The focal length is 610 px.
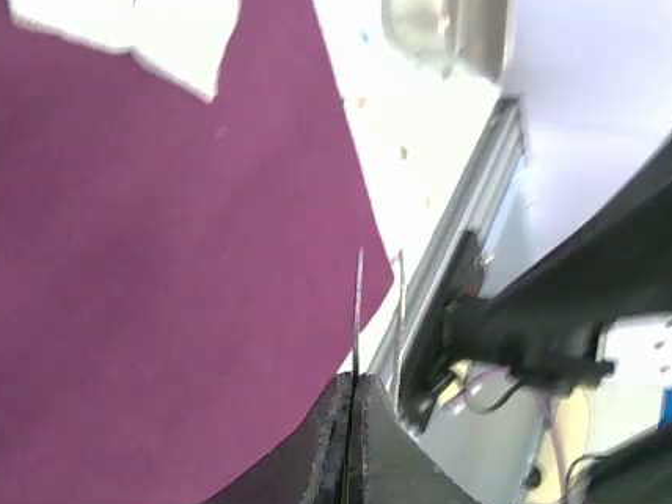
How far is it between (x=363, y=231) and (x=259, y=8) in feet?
0.535

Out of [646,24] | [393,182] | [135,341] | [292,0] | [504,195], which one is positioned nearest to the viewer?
[135,341]

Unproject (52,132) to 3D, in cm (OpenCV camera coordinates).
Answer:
(-9.8, -4.1, 22.4)

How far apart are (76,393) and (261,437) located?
0.126 meters

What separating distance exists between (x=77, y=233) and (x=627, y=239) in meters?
0.191

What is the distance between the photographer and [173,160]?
272 millimetres

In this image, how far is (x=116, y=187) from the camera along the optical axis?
0.813ft

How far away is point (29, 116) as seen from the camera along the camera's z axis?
216 mm

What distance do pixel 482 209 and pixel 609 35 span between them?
213 mm

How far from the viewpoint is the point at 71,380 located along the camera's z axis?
0.237 metres

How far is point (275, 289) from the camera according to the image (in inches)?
13.46

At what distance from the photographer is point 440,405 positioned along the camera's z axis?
1.894 feet

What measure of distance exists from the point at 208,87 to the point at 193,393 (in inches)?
5.56

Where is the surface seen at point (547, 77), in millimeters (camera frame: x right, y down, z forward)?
(230, -190, 656)

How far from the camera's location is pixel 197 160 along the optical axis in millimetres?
283

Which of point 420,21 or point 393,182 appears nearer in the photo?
point 420,21

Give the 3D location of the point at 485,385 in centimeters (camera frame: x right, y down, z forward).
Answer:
(16.8, 14.9, 66.8)

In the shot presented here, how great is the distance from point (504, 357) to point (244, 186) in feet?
0.963

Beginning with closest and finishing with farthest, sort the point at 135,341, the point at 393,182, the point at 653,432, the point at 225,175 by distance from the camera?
the point at 653,432
the point at 135,341
the point at 225,175
the point at 393,182

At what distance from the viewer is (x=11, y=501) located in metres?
0.220

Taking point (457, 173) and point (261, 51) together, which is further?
point (457, 173)

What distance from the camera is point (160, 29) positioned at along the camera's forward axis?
25.7 cm

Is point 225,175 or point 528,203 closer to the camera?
point 225,175
